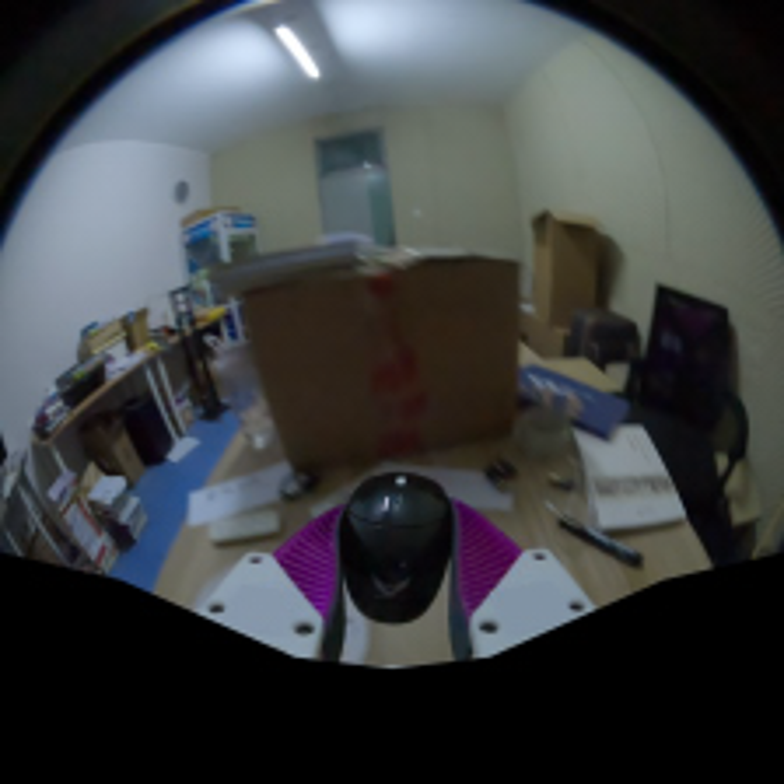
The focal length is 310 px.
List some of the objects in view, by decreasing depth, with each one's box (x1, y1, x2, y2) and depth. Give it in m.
- large cardboard box: [518, 308, 570, 357], 2.005 m
- large cardboard box: [532, 210, 602, 329], 1.633 m
- clear plastic cup: [206, 336, 273, 448], 0.521 m
- blue book: [518, 364, 630, 438], 0.509 m
- white paper sheet: [189, 462, 290, 525], 0.460 m
- white paper sheet: [312, 462, 514, 518], 0.440 m
- large cardboard box: [245, 252, 518, 469], 0.439 m
- open notebook: [574, 424, 686, 532], 0.347 m
- black pen: [546, 500, 644, 567], 0.322 m

